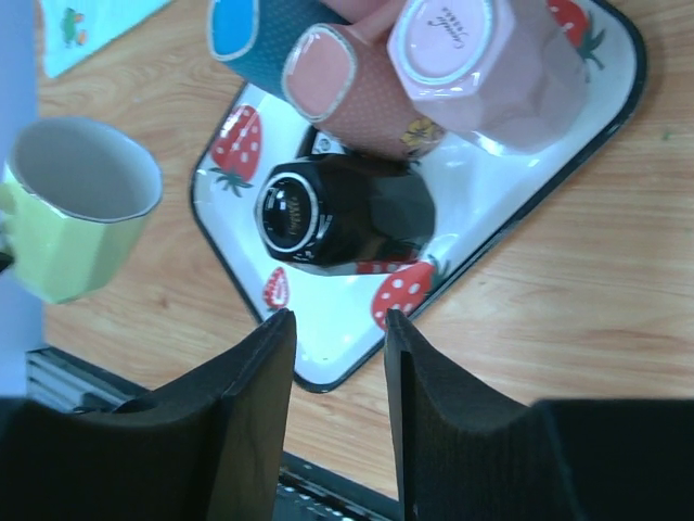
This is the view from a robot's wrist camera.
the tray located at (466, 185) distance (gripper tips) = 206 millimetres
